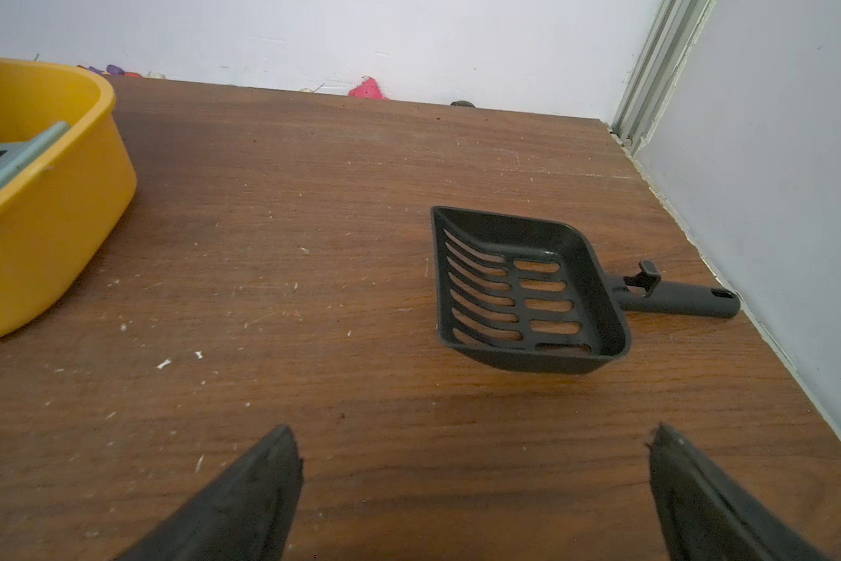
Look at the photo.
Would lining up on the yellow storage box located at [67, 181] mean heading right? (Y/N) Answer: N
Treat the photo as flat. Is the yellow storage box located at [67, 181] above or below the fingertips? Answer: above
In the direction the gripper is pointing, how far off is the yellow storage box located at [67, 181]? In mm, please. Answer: 110 mm
